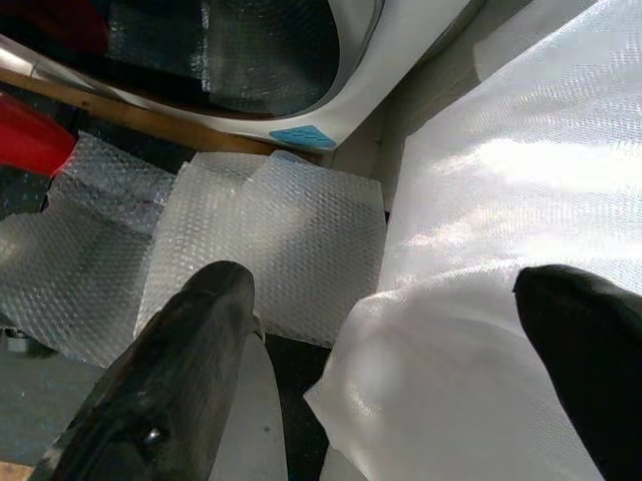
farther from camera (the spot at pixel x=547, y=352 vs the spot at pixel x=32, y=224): The spot at pixel x=32, y=224.
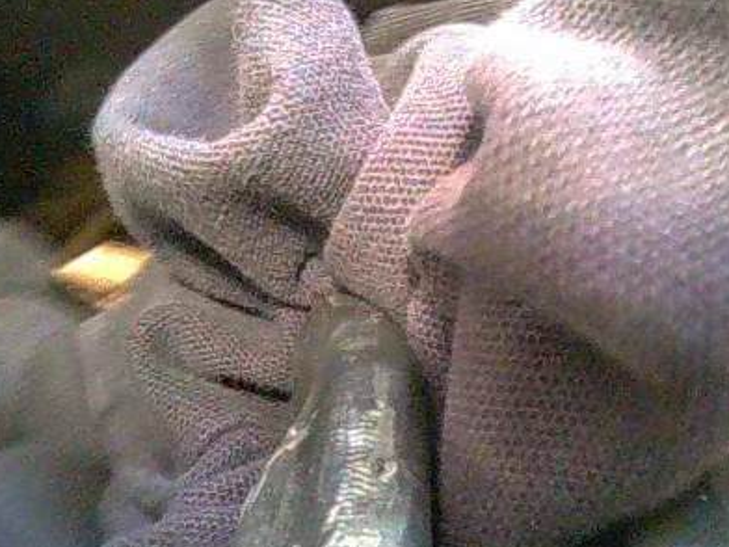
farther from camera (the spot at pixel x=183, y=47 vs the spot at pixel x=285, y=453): The spot at pixel x=183, y=47.
